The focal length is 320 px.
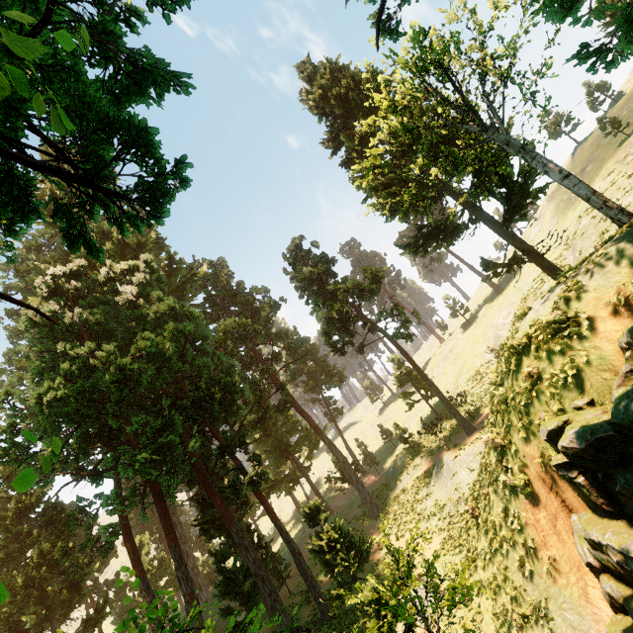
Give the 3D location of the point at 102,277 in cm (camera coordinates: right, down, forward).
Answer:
(-1691, -309, 2500)

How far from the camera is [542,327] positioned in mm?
9977

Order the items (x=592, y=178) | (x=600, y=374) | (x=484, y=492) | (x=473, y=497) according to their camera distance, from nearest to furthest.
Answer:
(x=600, y=374), (x=484, y=492), (x=473, y=497), (x=592, y=178)

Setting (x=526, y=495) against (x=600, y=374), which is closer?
(x=600, y=374)

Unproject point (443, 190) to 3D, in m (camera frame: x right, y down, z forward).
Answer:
(9.45, -9.38, 23.53)

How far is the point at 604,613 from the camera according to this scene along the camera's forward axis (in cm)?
805

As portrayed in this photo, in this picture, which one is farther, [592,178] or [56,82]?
[592,178]

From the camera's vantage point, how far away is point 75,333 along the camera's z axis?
23438 millimetres

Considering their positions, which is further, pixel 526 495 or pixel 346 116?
pixel 346 116

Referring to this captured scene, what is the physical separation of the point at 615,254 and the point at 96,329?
28429 millimetres

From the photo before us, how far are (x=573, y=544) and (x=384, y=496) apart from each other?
85.9 feet

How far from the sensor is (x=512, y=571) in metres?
11.0

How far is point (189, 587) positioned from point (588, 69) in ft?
89.2

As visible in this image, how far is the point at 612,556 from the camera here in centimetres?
681

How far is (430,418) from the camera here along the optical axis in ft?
122

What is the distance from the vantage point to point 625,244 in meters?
8.49

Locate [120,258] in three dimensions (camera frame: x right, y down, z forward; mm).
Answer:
(-23300, -6867, 37562)

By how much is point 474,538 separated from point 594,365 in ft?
34.7

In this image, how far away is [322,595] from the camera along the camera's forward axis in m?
19.2

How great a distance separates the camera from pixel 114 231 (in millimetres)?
35031

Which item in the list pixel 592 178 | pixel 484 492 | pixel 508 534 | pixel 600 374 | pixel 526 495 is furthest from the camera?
pixel 592 178

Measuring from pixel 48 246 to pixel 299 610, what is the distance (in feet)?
199

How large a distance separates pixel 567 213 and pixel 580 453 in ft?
146
